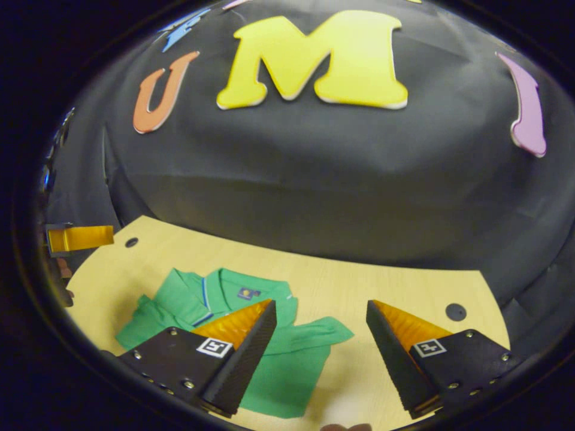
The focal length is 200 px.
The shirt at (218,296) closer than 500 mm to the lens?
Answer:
Yes
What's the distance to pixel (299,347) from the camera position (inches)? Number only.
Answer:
8.6
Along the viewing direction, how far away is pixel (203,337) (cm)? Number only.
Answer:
7.3
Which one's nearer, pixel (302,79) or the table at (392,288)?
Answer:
pixel (302,79)
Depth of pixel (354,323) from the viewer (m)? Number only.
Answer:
0.251
